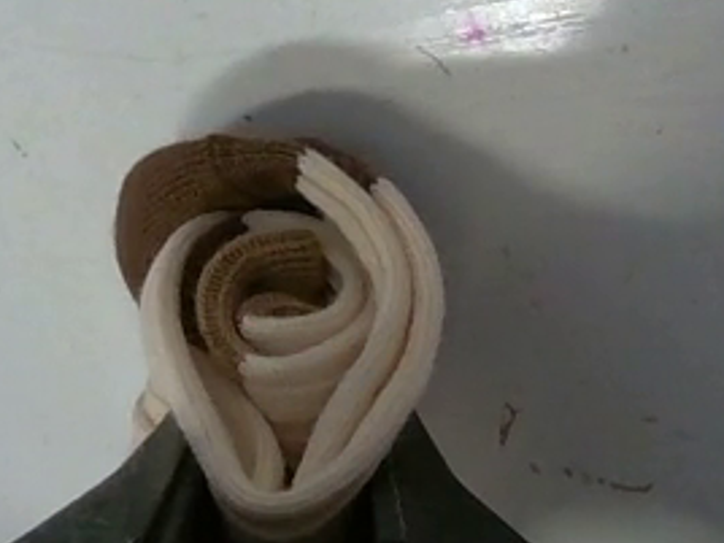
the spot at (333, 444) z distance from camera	117mm
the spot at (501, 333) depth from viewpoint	145mm
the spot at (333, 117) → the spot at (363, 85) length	8mm
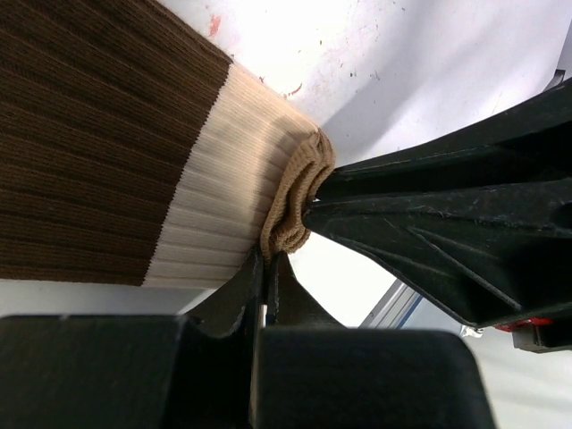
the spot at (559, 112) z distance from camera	100mm
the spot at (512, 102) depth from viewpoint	370mm
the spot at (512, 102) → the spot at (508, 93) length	31mm
